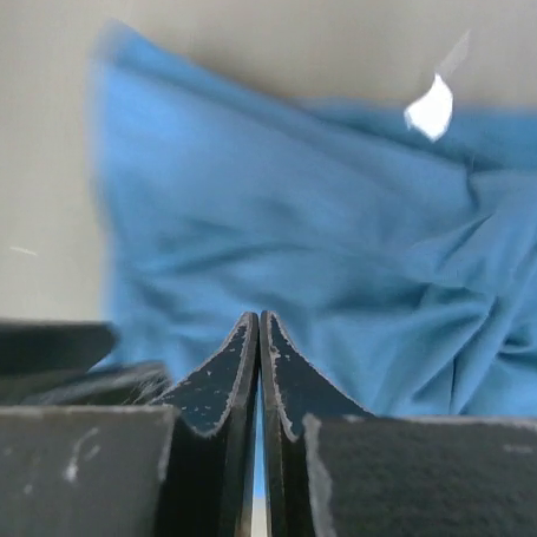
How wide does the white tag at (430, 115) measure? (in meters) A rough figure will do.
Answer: 0.02m
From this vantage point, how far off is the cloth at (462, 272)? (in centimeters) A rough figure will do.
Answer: 19cm
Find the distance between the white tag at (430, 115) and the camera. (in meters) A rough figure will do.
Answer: 0.22m
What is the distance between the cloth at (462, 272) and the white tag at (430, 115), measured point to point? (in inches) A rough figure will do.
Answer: 3in
